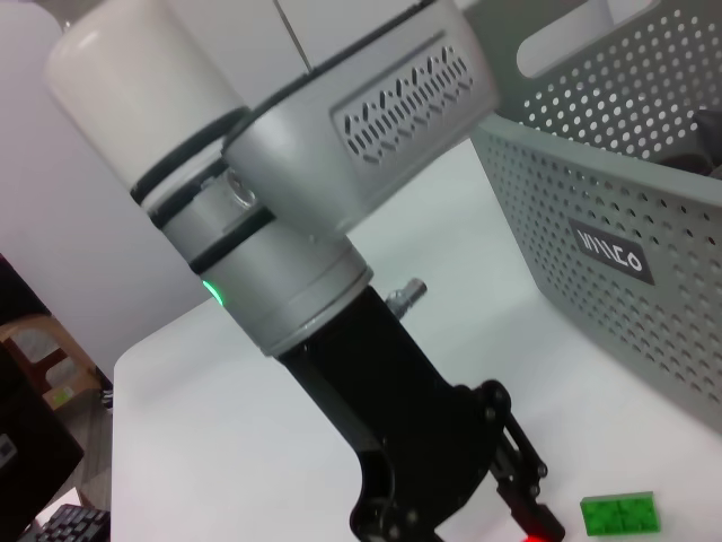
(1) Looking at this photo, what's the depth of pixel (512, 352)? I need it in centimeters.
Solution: 45.0cm.
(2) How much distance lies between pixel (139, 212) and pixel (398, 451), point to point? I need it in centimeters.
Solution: 57.1cm.
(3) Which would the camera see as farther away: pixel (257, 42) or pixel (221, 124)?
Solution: Pixel (257, 42).
